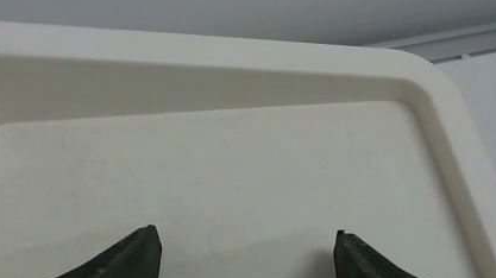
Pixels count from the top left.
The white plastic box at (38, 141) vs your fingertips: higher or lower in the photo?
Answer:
In the photo, the white plastic box at (38, 141) appears higher than the fingertips.
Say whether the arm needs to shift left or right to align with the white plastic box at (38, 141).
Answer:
To grasp the white plastic box at (38, 141), the jaws have to slide left.
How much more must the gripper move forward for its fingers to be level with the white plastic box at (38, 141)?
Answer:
The approach depth from the fingertips to the white plastic box at (38, 141) is about 40 millimetres.
